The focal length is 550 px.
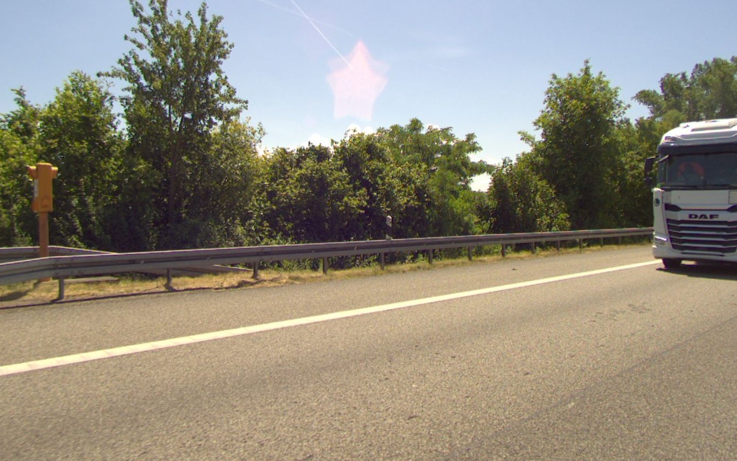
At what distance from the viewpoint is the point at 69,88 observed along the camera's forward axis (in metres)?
14.2

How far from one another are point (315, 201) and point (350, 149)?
10.5ft

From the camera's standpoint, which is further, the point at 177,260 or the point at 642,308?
the point at 177,260

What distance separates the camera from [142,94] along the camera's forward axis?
13260 mm

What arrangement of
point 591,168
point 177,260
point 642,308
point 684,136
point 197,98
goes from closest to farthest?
point 642,308, point 177,260, point 197,98, point 684,136, point 591,168

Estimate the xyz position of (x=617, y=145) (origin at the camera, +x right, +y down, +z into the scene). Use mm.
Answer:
(12663, -4221, 30027)

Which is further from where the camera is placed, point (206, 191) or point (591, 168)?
point (591, 168)

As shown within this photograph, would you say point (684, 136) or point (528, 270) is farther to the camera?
point (684, 136)

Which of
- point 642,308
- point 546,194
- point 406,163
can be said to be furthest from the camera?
point 546,194

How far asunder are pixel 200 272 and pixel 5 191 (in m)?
5.17

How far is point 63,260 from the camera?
8157mm

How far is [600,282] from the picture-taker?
1195cm

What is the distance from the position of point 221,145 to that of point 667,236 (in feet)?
39.6

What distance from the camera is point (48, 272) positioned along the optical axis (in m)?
8.03

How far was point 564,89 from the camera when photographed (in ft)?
107

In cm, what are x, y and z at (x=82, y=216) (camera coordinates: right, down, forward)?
(-682, -31, 1247)

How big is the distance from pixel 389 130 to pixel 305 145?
22.7ft

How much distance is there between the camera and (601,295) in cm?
1016

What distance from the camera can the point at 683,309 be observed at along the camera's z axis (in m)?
8.98

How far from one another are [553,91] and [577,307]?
2546 centimetres

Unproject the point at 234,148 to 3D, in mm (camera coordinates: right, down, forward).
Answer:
(-3784, -2213, 15178)

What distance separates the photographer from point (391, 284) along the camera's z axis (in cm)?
1100

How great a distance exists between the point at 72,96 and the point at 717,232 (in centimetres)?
1614
